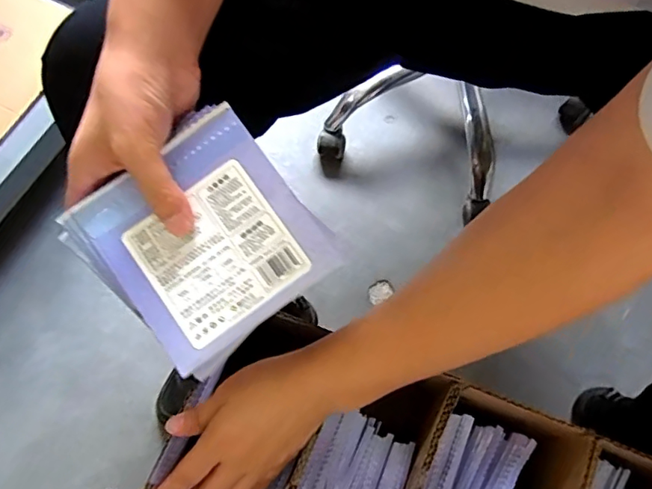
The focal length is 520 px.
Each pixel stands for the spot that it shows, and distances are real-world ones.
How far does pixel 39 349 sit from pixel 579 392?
88.4cm

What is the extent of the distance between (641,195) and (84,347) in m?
0.858

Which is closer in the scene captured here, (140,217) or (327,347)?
(140,217)

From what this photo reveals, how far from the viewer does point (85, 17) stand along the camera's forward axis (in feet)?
1.430

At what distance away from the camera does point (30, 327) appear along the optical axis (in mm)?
889

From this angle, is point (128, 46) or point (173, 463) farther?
point (173, 463)

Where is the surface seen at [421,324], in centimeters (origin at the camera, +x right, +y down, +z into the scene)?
(6.2, 5.3, 33.9)

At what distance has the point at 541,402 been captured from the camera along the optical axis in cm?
82.6

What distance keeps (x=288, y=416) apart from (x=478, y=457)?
7.99 inches

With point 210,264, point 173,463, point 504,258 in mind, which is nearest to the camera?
point 504,258

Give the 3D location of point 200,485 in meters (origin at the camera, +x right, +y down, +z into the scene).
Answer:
(-0.105, 0.202, 0.433)

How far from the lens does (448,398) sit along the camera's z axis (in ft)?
1.496

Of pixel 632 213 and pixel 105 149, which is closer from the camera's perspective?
pixel 632 213

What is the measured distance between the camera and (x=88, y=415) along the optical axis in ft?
2.747

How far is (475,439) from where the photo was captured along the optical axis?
49.0cm

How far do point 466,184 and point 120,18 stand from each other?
707 mm

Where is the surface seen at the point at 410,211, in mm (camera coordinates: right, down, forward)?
(153, -59, 939)

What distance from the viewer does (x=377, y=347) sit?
0.363m

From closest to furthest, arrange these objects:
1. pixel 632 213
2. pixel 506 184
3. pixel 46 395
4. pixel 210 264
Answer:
pixel 632 213, pixel 210 264, pixel 46 395, pixel 506 184

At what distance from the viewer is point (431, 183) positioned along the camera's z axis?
956 millimetres

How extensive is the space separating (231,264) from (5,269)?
785mm

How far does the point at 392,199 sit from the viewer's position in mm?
952

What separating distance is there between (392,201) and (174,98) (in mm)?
643
